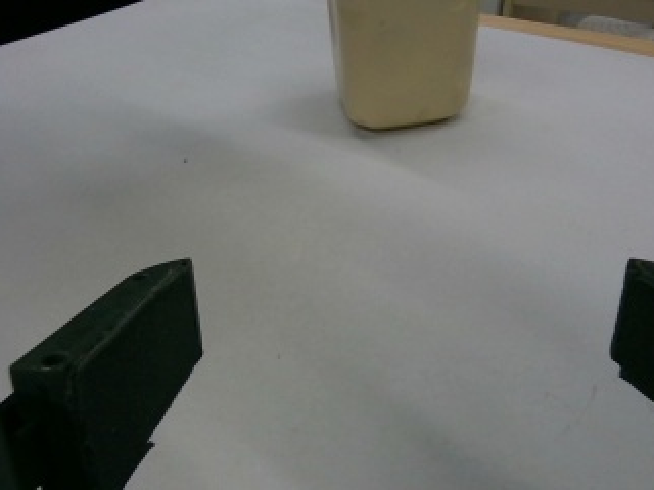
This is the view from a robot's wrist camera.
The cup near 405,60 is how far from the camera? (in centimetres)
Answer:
Approximately 25.2 centimetres.
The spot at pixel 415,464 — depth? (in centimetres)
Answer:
Approximately 14.1 centimetres.
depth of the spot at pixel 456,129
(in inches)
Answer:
Approximately 11.1 inches.
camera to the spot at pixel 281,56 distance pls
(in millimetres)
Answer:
Approximately 401 millimetres.
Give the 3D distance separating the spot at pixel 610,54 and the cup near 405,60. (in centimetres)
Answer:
Approximately 21.4 centimetres.
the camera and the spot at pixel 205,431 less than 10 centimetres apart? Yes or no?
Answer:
No.
